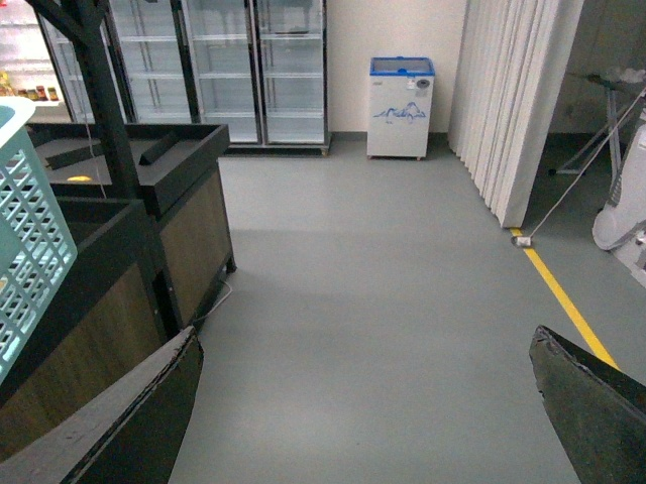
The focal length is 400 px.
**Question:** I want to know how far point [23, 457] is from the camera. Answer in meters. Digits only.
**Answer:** 0.061

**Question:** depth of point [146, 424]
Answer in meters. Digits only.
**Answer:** 0.075

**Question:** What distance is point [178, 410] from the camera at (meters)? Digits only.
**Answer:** 0.086

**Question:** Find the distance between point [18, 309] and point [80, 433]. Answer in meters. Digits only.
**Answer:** 0.399

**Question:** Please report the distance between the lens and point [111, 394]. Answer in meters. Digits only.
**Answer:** 0.074

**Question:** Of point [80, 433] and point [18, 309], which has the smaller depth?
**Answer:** point [80, 433]

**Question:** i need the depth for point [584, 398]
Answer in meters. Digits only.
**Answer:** 0.080

